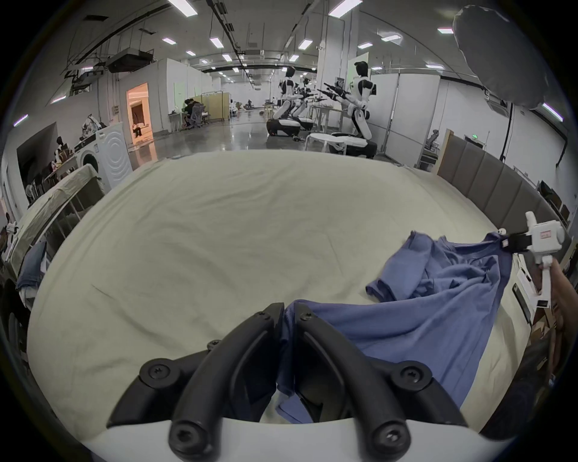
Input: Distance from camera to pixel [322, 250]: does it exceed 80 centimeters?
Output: no
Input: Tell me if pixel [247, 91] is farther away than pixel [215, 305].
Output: yes
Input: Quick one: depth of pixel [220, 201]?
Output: 40.5 centimeters
